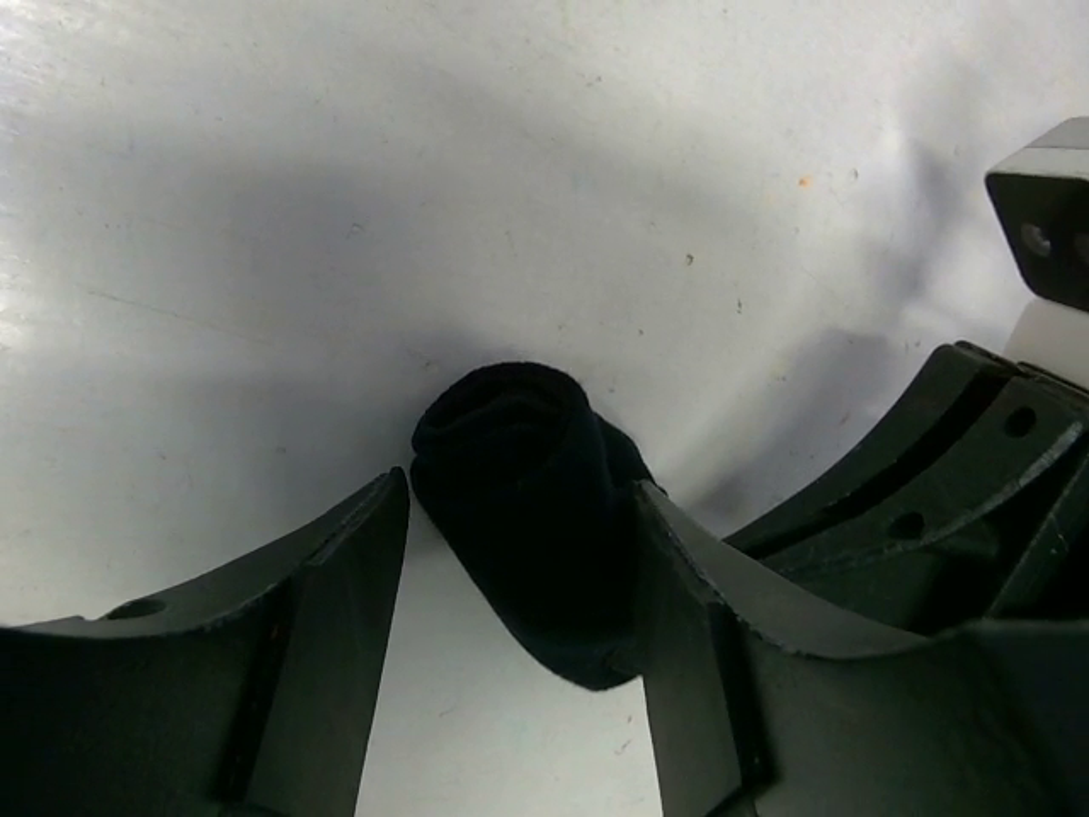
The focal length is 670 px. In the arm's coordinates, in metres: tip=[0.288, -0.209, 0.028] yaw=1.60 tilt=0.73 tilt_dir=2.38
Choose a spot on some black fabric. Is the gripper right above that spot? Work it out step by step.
Black fabric: pixel (523, 477)
Spot straight below the gripper: (515, 492)
Error right in the picture ≈ -0.001 m
Error up in the picture ≈ 0.006 m
Picture right, in the arm's axes = (cos(yaw), sin(yaw)) = (cos(1.60), sin(1.60)) = (-0.029, 1.000)
Picture up, in the arm's axes = (-sin(yaw), cos(yaw)) = (-1.000, -0.029)
Move = error right · picture right + error up · picture up = -0.001 · (-0.029, 1.000) + 0.006 · (-1.000, -0.029) = (-0.006, -0.001) m
Target = tip + move = (0.288, -0.209) + (-0.006, -0.001) = (0.282, -0.210) m
Distance to move = √((-0.006)² + (-0.001)²) = 0.006 m
Lined up (within 0.02 m)? 0.006 < 0.02, so yes
